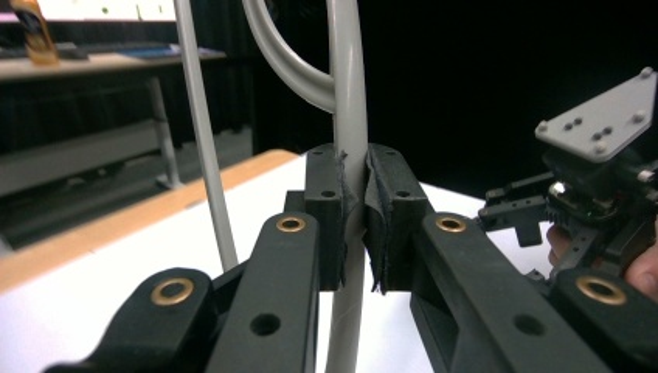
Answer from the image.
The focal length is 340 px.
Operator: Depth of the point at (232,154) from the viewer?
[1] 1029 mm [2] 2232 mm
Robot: [2]
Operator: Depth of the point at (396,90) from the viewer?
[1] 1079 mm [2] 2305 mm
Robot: [1]
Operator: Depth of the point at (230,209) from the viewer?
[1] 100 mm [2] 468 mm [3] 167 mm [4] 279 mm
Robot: [2]
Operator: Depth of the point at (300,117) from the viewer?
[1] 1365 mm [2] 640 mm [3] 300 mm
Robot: [1]
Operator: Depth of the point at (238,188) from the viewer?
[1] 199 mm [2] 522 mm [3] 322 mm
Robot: [2]
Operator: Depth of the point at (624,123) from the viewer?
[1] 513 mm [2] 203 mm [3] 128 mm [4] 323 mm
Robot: [2]
